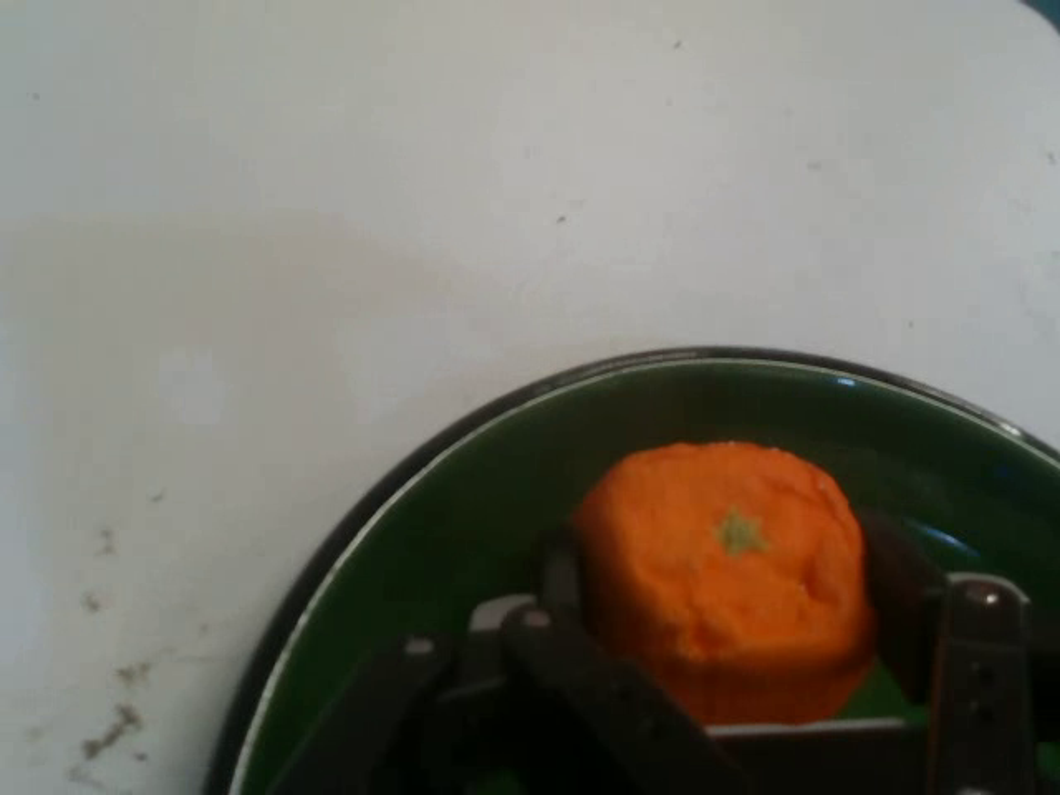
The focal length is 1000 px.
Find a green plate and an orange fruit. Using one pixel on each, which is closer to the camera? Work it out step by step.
Green plate: pixel (448, 545), depth: about 21.0 cm
Orange fruit: pixel (731, 573), depth: about 15.9 cm
Compare the depths: 15.9 < 21.0
Closer to the camera: orange fruit
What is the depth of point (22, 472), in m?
0.218
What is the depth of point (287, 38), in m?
0.312
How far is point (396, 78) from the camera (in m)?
0.311
